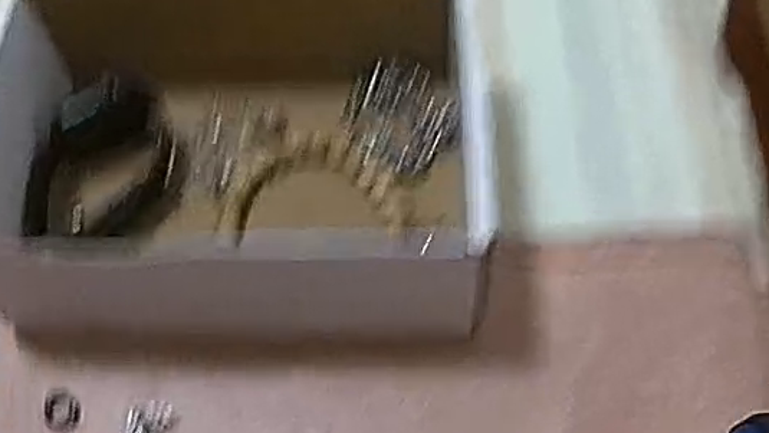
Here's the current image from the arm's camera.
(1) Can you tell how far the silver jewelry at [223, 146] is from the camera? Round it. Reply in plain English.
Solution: About 36 centimeters.
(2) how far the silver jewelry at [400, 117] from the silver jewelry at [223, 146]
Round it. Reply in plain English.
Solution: That's roughly 7 centimeters.
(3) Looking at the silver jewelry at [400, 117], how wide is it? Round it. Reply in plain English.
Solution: The silver jewelry at [400, 117]: about 5 centimeters.
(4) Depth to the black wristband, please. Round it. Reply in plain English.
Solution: The black wristband sits about 35 centimeters away.
